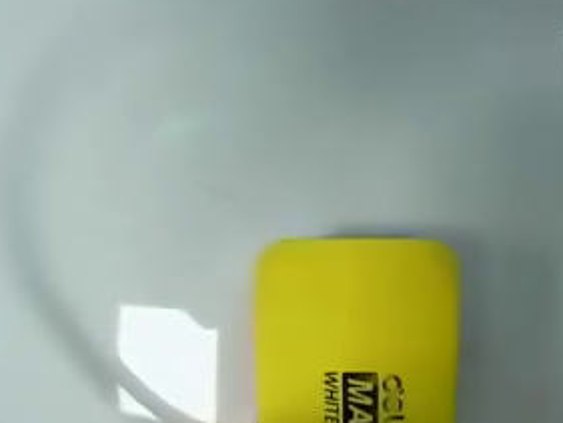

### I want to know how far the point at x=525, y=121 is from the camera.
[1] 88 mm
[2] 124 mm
2

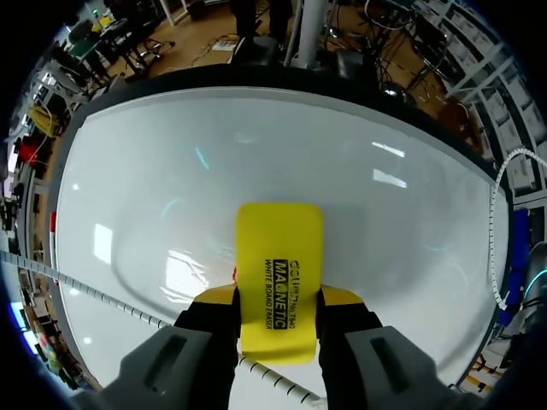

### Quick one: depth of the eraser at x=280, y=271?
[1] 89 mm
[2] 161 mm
1

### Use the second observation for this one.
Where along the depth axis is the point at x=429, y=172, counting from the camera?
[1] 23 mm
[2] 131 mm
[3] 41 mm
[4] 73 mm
2

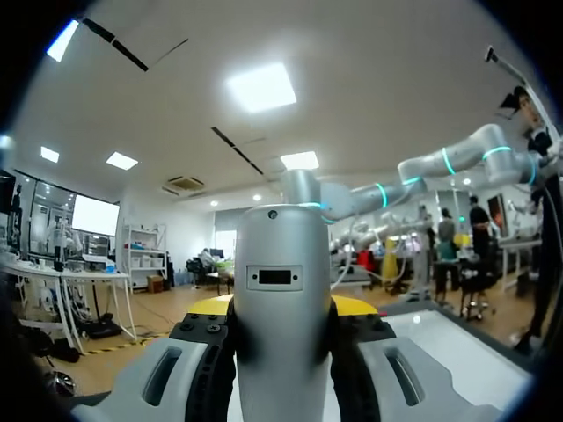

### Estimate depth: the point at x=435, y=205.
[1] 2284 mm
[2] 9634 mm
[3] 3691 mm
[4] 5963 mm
3

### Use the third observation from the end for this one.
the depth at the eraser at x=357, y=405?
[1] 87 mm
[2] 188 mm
1

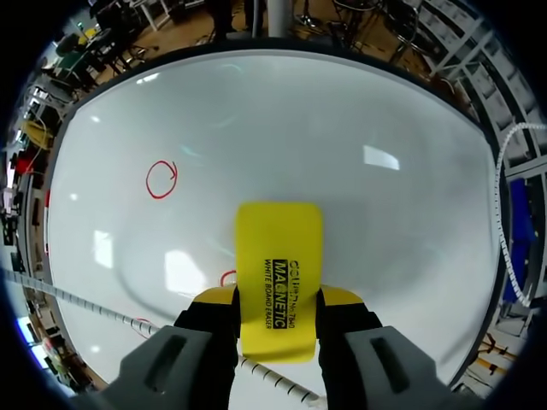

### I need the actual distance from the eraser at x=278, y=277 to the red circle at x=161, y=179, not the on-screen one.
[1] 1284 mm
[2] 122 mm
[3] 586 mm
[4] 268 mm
2

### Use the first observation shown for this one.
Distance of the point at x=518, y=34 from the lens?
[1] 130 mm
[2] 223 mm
1

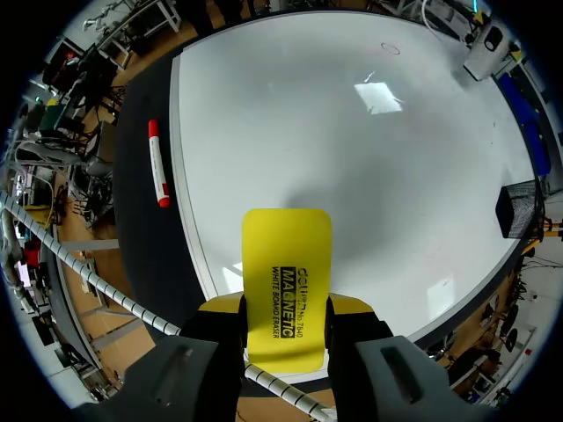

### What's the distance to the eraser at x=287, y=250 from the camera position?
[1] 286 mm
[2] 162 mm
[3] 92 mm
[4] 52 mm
3

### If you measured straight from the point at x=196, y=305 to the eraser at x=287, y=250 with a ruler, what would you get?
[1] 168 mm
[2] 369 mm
1

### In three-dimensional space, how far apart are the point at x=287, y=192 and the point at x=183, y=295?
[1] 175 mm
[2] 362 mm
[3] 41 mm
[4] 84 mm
1

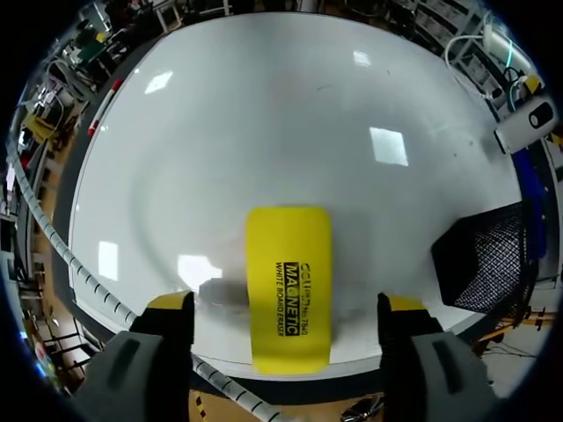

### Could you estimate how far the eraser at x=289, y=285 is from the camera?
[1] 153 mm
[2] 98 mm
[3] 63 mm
2

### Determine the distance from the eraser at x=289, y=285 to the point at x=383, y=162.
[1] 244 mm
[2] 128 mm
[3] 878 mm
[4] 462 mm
2

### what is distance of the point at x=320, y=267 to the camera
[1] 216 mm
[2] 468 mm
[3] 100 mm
3

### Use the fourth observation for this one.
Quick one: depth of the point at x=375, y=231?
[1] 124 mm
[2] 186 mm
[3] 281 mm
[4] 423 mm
1

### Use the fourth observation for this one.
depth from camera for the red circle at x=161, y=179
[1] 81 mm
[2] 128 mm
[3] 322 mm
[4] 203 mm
2

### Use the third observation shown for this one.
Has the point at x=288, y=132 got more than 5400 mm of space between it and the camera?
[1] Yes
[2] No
2

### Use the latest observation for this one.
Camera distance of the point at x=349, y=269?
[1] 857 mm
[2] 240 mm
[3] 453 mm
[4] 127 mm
4

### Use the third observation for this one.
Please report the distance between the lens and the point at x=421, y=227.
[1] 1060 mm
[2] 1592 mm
2

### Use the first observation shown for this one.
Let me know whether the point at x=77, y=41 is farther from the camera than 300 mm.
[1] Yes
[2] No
2

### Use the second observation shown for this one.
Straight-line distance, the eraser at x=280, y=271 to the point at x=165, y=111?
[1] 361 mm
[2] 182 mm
2

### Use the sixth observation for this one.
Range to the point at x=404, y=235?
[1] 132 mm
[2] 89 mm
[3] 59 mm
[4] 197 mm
1

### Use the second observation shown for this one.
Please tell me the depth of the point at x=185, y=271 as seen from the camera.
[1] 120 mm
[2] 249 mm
1

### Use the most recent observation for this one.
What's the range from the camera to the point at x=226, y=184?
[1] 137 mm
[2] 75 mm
1

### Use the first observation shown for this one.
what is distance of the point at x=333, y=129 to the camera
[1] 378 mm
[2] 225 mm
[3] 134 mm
3

